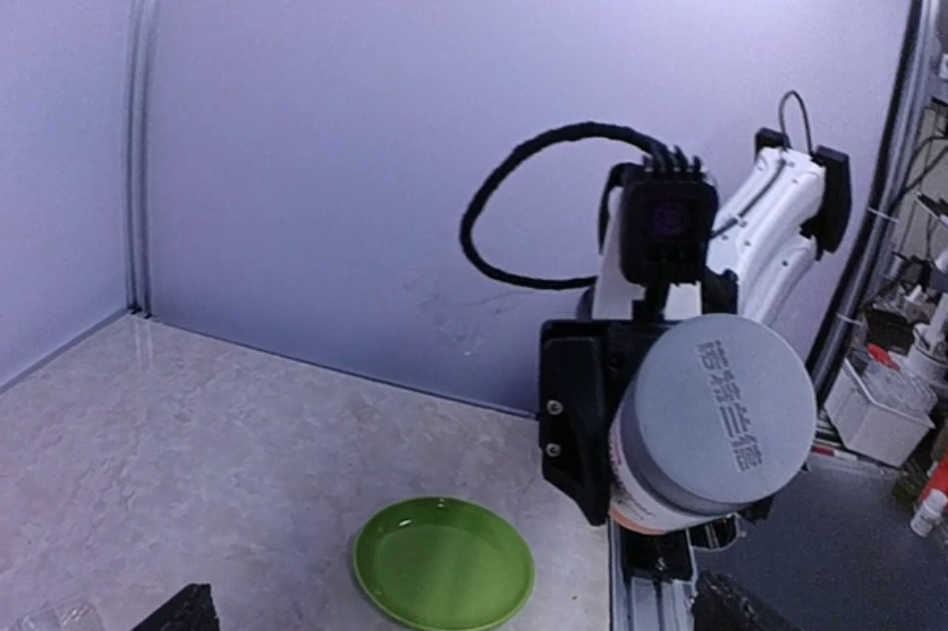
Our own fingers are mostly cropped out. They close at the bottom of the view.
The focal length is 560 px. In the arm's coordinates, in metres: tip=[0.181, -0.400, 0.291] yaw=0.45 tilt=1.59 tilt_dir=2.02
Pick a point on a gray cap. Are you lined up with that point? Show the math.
Gray cap: pixel (717, 419)
Spot straight below the gripper: below the image
Gap right in the image ~ 0.062 m
Gap up in the image ~ 0.040 m
Image right, in the arm's axes = (cos(yaw), sin(yaw)) = (cos(0.45), sin(0.45)) = (0.900, 0.435)
Image up, in the arm's axes = (-sin(yaw), cos(yaw)) = (-0.435, 0.900)
Move = gap right * image right + gap up * image up = 0.062 * (0.900, 0.435) + 0.040 * (-0.435, 0.900) = (0.038, 0.063) m
New position = tip + move = (0.181, -0.400) + (0.038, 0.063) = (0.219, -0.337) m
Distance to move = sqrt(0.038**2 + 0.063**2) = 0.074 m
Lined up (within 0.02 m)? 0.074 >= 0.02, so no
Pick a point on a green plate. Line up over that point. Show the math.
Green plate: pixel (442, 565)
Spot straight below the gripper: below the image
Gap right in the image ~ 0.032 m
Gap up in the image ~ 0.261 m
Image right, in the arm's axes = (cos(yaw), sin(yaw)) = (cos(0.45), sin(0.45)) = (0.900, 0.435)
Image up, in the arm's axes = (-sin(yaw), cos(yaw)) = (-0.435, 0.900)
Move = gap right * image right + gap up * image up = 0.032 * (0.900, 0.435) + 0.261 * (-0.435, 0.900) = (-0.085, 0.249) m
New position = tip + move = (0.181, -0.400) + (-0.085, 0.249) = (0.096, -0.151) m
Distance to move = sqrt((-0.085)**2 + 0.249**2) = 0.263 m
Lined up to begin with (within 0.02 m)? 0.263 >= 0.02, so no
